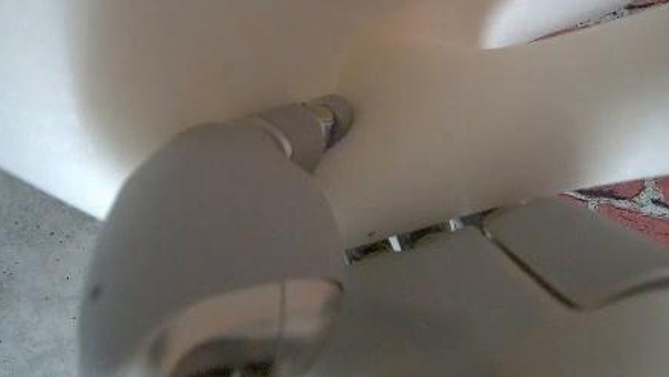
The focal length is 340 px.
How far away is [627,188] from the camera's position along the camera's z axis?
43.3 cm

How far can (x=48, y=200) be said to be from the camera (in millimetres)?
499

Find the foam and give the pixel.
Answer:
[304,12]

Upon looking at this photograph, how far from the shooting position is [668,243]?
41.6 cm

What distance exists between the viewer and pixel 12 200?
47.7 centimetres

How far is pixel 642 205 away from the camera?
1.393 feet

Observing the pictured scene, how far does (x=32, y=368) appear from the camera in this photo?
1.748ft
